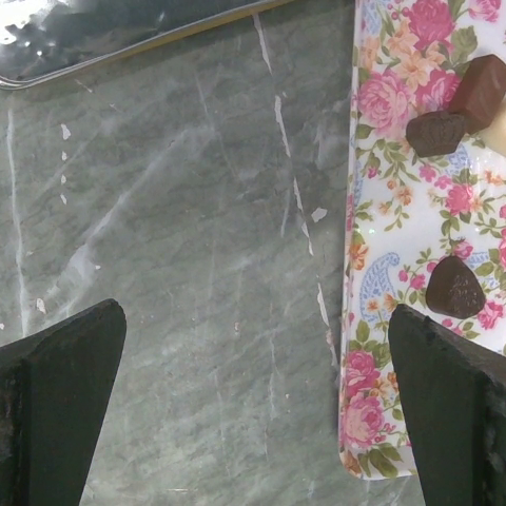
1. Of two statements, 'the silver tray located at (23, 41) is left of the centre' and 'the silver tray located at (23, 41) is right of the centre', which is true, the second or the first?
The first
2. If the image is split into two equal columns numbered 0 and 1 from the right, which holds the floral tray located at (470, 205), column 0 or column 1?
Column 0
